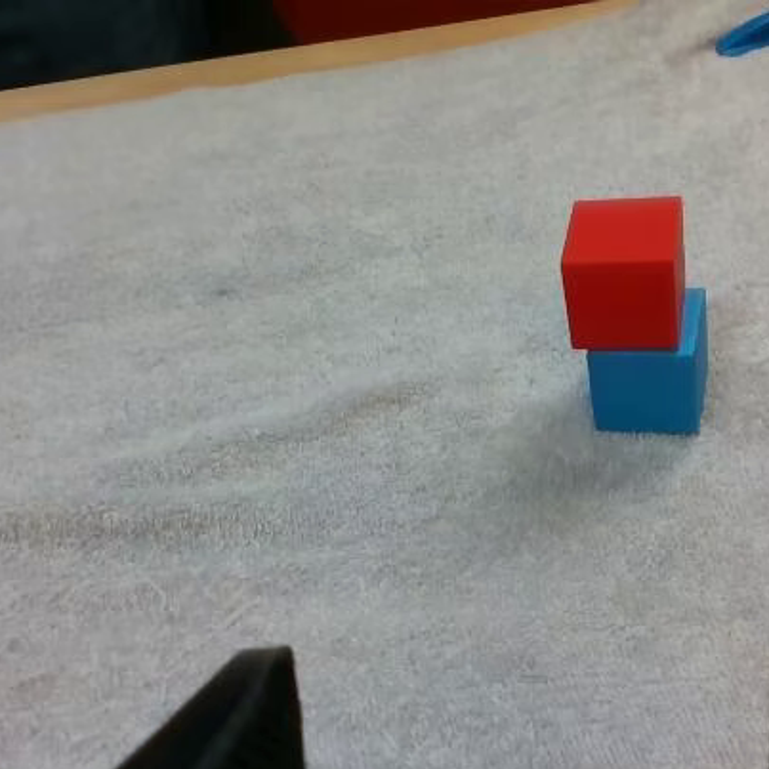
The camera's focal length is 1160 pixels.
Would a 8 centimeters slot accommodate the red cube at (623, 256) widthwise? Write 1 for yes and 0 for no.
Answer: 1
